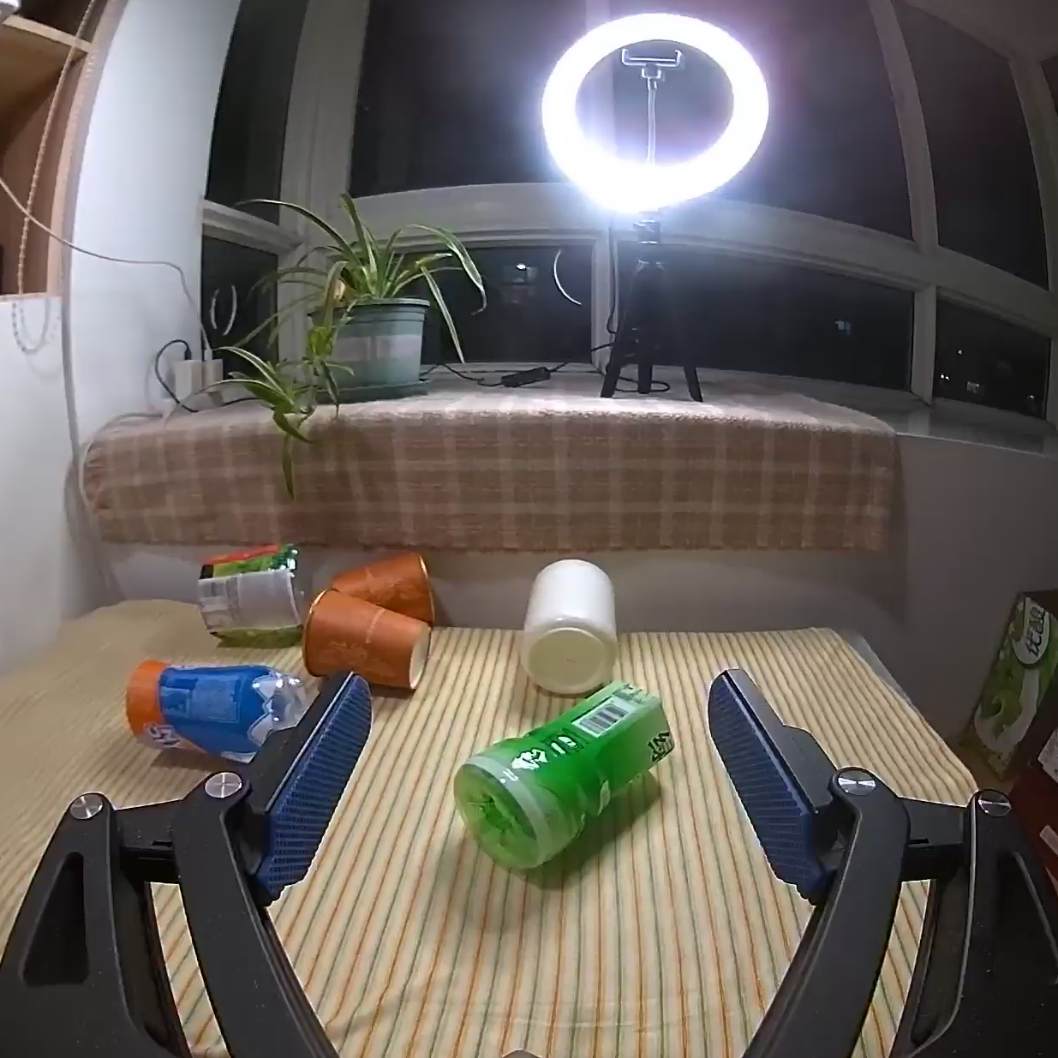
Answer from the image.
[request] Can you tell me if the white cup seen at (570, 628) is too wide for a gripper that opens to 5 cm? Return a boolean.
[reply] True
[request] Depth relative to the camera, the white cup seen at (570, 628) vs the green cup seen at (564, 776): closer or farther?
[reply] Farther.
